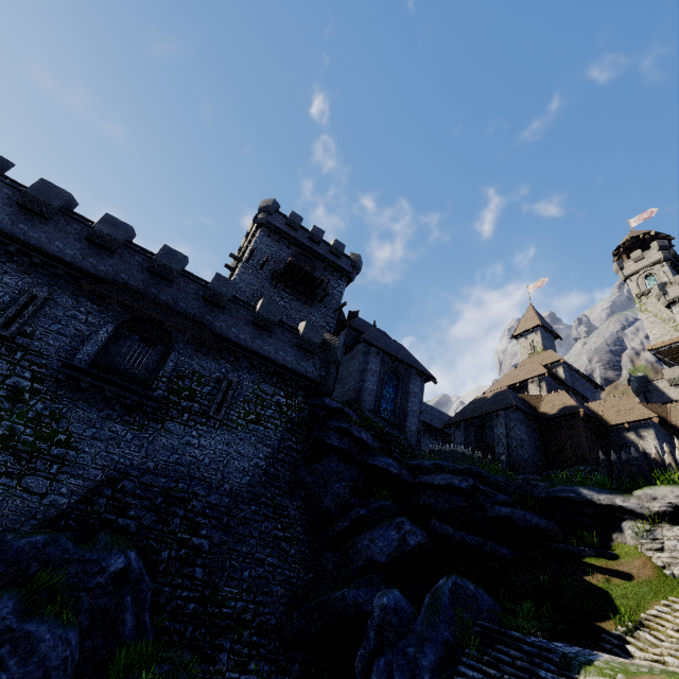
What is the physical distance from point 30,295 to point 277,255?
747 inches

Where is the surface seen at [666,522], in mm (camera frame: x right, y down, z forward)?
(13693, 7656, 14203)

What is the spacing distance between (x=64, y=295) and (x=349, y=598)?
18426 mm

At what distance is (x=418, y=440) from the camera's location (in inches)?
922

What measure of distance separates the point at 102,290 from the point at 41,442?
6.82 m

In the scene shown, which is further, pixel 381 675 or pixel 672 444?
pixel 672 444

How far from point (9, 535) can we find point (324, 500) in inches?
461

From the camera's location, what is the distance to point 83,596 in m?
10.4

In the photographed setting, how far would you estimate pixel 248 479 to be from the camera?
1678 centimetres

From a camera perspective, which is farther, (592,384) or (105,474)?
(592,384)

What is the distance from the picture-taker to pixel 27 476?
41.8 feet

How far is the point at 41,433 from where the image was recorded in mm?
13453

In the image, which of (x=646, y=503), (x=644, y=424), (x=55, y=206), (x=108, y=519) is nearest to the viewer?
(x=108, y=519)

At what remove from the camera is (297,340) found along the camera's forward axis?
69.1 feet

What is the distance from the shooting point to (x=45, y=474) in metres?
13.0

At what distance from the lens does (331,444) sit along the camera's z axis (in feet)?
60.8

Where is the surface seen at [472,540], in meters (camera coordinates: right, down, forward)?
(6.19, 9.35, 15.78)

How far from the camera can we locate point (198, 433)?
16.4 metres

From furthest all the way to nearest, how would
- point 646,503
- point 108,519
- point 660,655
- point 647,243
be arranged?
point 647,243 > point 646,503 > point 108,519 > point 660,655

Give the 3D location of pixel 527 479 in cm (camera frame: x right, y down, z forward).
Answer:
(1086, 805, 1958)

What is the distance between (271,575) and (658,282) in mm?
61942

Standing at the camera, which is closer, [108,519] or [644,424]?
[108,519]

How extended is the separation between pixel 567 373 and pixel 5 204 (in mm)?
42926
